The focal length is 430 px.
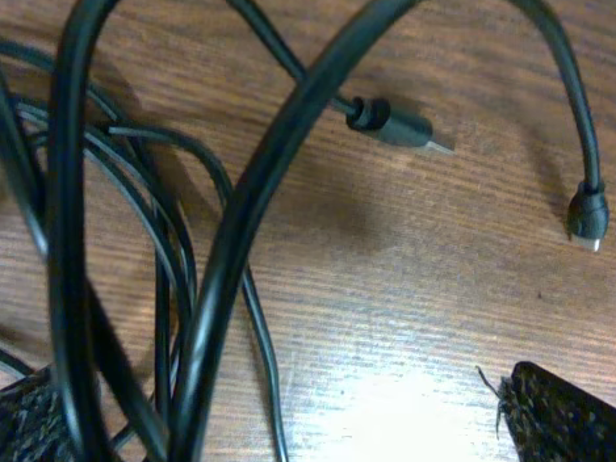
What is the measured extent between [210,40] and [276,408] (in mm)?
102

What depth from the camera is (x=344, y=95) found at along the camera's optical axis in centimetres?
11.5

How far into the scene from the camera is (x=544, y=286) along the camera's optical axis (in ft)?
0.458

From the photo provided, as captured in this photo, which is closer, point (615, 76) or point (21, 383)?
point (21, 383)

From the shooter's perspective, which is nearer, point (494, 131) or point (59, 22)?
point (59, 22)

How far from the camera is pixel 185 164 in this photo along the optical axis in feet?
0.359

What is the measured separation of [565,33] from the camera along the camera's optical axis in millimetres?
128

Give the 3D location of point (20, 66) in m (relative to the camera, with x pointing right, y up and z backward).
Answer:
(-0.066, 0.038, -0.098)

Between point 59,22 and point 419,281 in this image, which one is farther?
point 419,281

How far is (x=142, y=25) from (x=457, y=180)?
95 mm

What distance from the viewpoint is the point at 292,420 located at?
0.126 metres

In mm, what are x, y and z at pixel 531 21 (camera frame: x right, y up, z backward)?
(66, 62, -125)

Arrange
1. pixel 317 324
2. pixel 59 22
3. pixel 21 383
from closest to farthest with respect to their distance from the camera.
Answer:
1. pixel 21 383
2. pixel 59 22
3. pixel 317 324

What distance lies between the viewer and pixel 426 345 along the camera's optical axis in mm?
133

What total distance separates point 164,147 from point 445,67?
0.081 m

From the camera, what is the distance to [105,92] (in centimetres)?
10.3

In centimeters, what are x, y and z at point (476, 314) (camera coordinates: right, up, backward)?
(5.4, -2.7, -13.5)

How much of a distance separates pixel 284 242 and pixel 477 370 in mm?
78

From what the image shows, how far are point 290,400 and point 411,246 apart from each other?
5.8 centimetres

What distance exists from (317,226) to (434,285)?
0.137ft

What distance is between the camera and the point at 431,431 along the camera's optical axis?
13.8 cm

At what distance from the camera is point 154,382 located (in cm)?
11.6

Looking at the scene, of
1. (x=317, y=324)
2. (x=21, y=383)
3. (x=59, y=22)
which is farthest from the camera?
(x=317, y=324)
